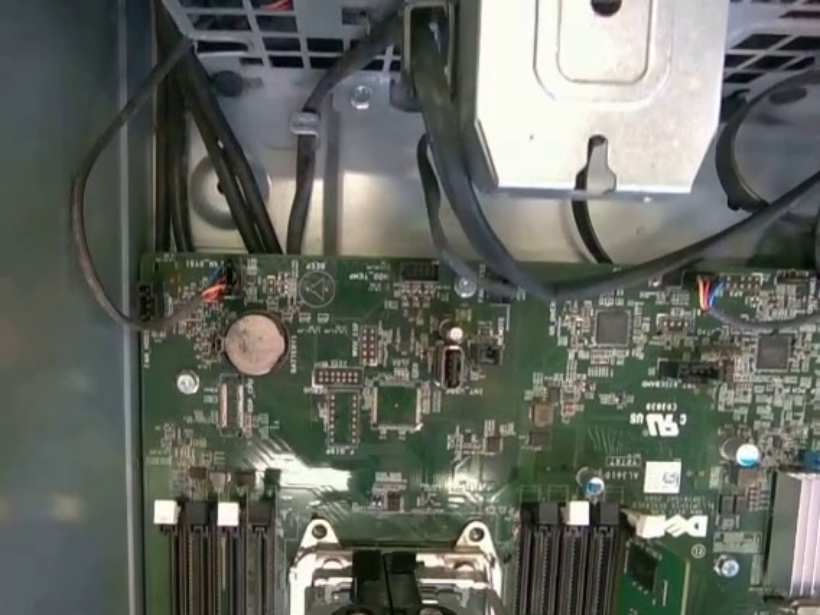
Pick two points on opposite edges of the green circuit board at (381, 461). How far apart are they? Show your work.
Real span ≈ 22.5 cm
Opposite edges: (143, 450), (771, 481)
Span in the image = √((771 - 143)² + (481 - 450)²) = 629 px
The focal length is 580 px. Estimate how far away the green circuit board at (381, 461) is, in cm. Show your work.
Distance from the camera = focal length · real span / span in the image = 580 · 22.5 / 629 = 20.7 cm
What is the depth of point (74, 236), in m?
0.150
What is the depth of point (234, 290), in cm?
18.3
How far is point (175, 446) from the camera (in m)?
0.200
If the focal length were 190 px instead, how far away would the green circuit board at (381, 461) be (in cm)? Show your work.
Distance from the camera = focal length · real span / span in the image = 190 · 22.5 / 629 = 6.8 cm
